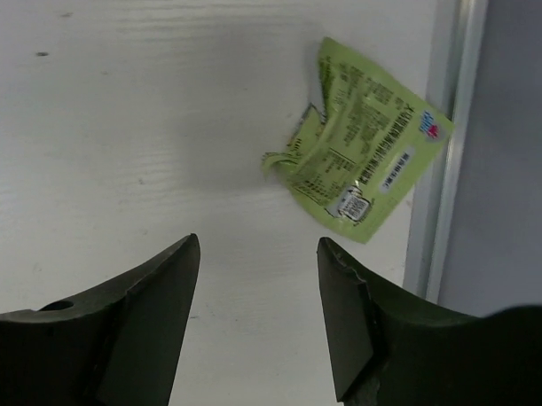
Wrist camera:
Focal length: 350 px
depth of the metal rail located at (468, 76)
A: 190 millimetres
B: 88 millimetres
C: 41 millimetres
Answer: A
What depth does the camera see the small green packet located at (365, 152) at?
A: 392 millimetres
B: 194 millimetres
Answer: B
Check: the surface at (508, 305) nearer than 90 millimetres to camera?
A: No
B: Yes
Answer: A
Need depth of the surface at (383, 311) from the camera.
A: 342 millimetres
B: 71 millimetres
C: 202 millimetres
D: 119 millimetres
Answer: B
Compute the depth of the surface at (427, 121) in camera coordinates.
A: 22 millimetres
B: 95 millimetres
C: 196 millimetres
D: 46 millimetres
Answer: C
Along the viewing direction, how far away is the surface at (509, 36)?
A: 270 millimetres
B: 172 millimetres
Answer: B
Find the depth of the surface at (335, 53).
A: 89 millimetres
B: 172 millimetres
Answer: B
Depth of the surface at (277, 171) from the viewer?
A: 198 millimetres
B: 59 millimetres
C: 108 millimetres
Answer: A
